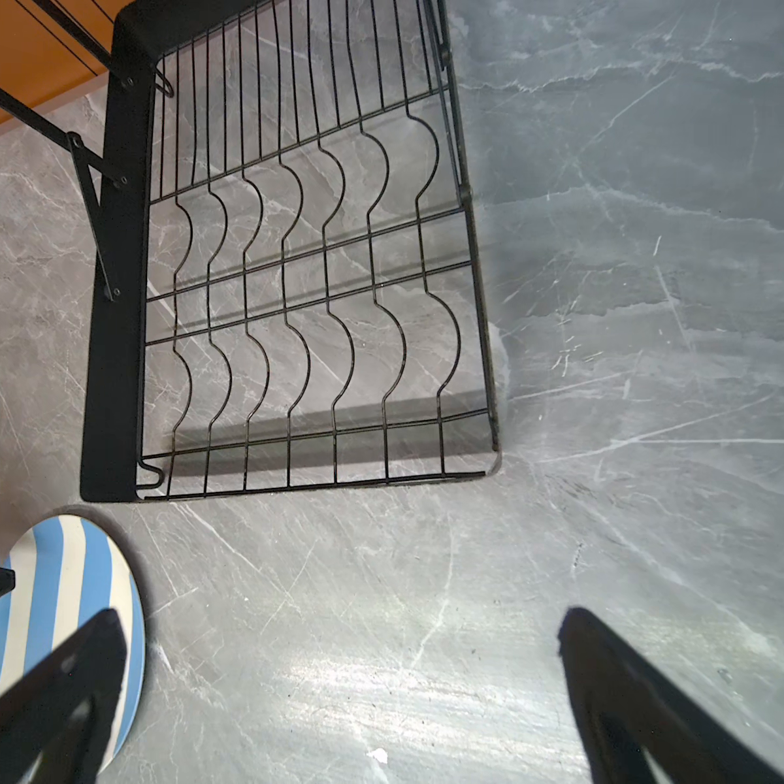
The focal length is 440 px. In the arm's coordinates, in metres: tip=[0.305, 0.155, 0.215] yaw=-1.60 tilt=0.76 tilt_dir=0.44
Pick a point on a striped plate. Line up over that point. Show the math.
Striped plate: pixel (75, 578)
Going straight down, the gripper lands at: (471, 533)
Gap right in the image ≈ -0.352 m
Gap up in the image ≈ -0.055 m
Image right, in the arm's axes = (cos(yaw), sin(yaw)) = (cos(-1.60), sin(-1.60)) = (-0.029, -1.000)
Image up, in the arm's axes = (-sin(yaw), cos(yaw)) = (1.000, -0.029)
Move = gap right × image right + gap up × image up = -0.352 × (-0.029, -1.000) + (-0.055) × (1.000, -0.029) = (-0.045, 0.354) m
Target = tip + move = (0.305, 0.155) + (-0.045, 0.354) = (0.260, 0.509) m
Length of the move = √((-0.045)² + 0.354²) = 0.357 m
Lined up already (within 0.02 m)? 0.357 ≥ 0.02, so no
